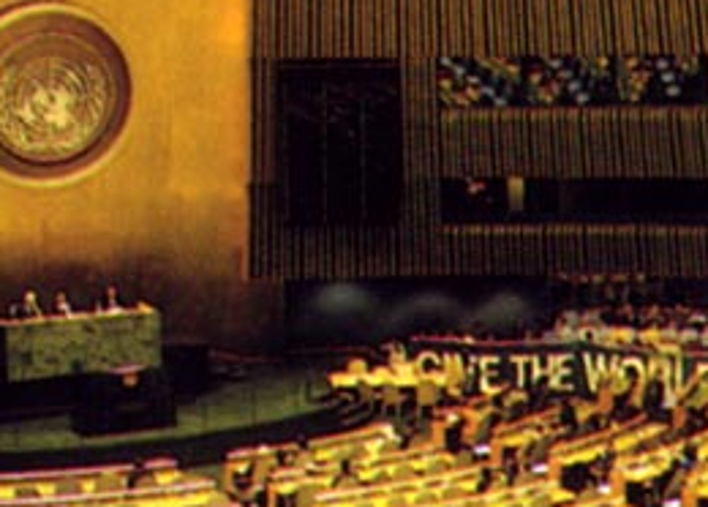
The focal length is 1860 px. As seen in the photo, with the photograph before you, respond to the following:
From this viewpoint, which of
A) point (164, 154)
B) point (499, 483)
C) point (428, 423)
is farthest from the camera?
point (164, 154)

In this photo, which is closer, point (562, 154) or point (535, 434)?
point (535, 434)

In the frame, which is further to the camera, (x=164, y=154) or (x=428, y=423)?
(x=164, y=154)

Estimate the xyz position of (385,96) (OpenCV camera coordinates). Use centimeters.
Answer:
(47, -236, 2810)

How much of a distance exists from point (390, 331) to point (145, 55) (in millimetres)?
5996

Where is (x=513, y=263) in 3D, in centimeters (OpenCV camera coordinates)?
(248, 15, 2894)

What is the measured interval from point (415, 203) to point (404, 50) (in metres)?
2.34

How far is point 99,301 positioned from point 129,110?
10.2 ft

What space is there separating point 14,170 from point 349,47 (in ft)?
18.2

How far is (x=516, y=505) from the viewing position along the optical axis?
19.0m

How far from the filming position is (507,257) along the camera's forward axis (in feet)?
94.9

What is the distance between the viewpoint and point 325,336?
30.8 m

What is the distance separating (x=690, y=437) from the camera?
72.2 feet

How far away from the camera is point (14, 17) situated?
2864cm

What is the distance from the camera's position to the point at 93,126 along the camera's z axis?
29550mm

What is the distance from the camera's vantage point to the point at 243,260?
29.0m

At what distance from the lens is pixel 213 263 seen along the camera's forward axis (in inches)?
1196

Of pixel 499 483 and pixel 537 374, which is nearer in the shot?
pixel 499 483

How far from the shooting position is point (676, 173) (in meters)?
28.7

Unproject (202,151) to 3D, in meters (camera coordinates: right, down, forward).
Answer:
(-2.42, -1.65, 30.27)

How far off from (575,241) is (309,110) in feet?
15.7

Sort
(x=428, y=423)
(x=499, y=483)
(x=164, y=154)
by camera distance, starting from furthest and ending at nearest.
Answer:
(x=164, y=154) > (x=428, y=423) > (x=499, y=483)

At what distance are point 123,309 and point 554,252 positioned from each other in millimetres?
6776
